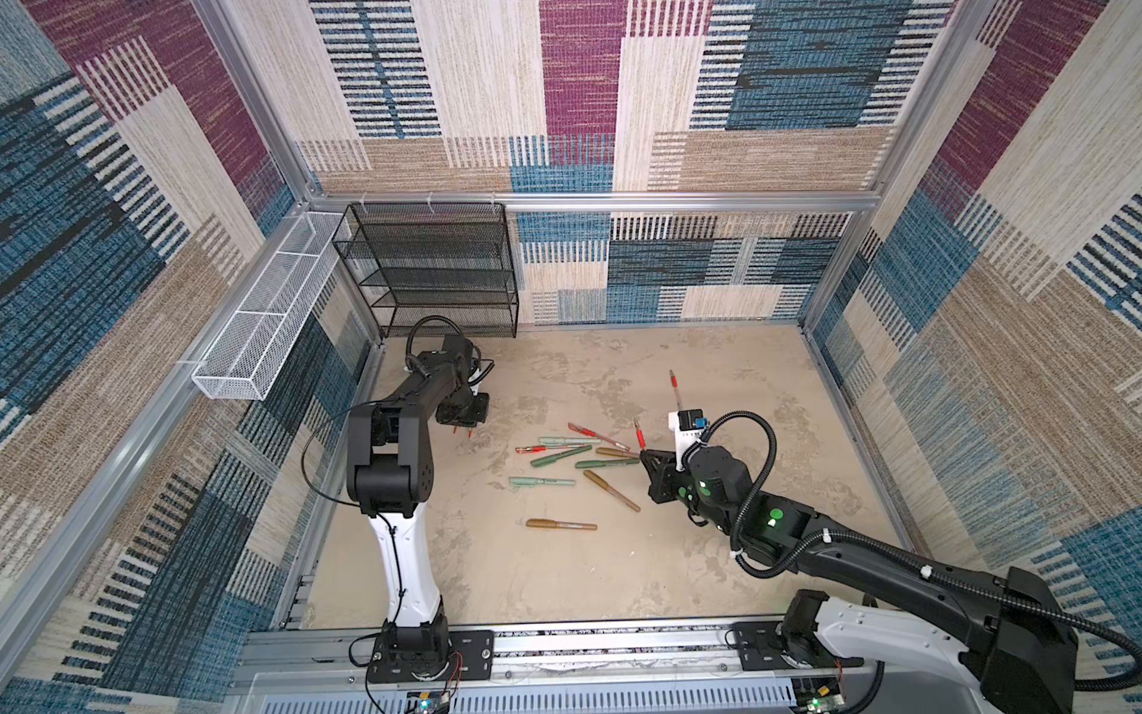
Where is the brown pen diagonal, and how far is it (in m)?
(606, 487), 0.928 m
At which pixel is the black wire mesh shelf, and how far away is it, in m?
(424, 269), 1.111 m
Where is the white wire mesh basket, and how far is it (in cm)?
(245, 356), 72.0 cm
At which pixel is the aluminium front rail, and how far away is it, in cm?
(269, 673), 73.9 cm
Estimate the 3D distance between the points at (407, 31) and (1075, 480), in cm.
117.1
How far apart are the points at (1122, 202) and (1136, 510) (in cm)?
36.7
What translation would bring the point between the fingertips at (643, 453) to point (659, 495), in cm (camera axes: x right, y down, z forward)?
1.0, 4.5, -10.0
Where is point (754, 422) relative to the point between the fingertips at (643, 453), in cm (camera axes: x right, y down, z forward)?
13.8, -7.1, -14.1
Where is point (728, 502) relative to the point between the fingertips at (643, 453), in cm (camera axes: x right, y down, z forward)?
8.2, 2.7, -19.9
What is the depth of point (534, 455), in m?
0.997
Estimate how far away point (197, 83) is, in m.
0.686
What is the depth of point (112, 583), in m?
0.552
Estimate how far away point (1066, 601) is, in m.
0.619
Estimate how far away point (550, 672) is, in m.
0.737
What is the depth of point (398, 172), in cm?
92.0
